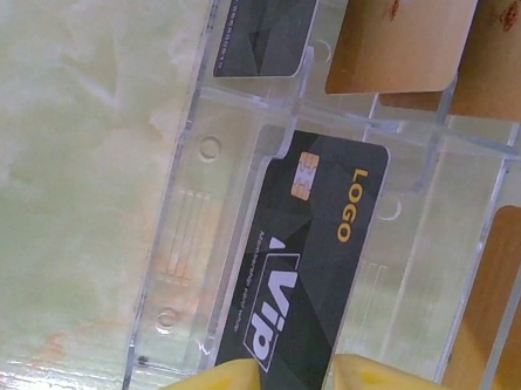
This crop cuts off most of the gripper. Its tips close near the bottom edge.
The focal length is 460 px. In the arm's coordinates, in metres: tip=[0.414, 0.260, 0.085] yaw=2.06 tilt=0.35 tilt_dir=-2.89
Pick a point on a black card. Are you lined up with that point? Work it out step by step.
Black card: at (308, 257)
Where the gripper would land: (291, 349)
Error right in the picture ~ 0.004 m
Error up in the picture ~ 0.020 m
Picture right, in the arm's axes = (cos(yaw), sin(yaw)) = (cos(2.06), sin(2.06)) = (-0.470, 0.883)
Picture up, in the arm's axes = (-sin(yaw), cos(yaw)) = (-0.883, -0.470)
Move = error right * picture right + error up * picture up = 0.004 * (-0.470, 0.883) + 0.020 * (-0.883, -0.470) = (-0.020, -0.006) m
New position = tip + move = (0.414, 0.260) + (-0.020, -0.006) = (0.394, 0.254) m
Distance to move = sqrt((-0.020)**2 + (-0.006)**2) = 0.021 m
Lined up (within 0.02 m)? 0.021 >= 0.02, so no
